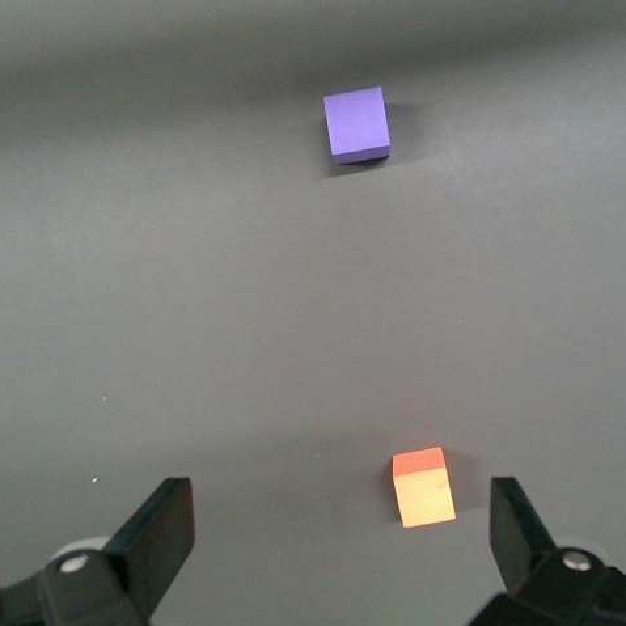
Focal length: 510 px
Which of the purple block @ (356, 121) or the orange block @ (421, 478) would a wiper moving upward from the image's bottom border reach sooner? -> the orange block
If you index the photo as a matrix with rows counted from the top, does the purple block @ (356, 121) sit in an earlier row than the orange block @ (421, 478)? -> yes
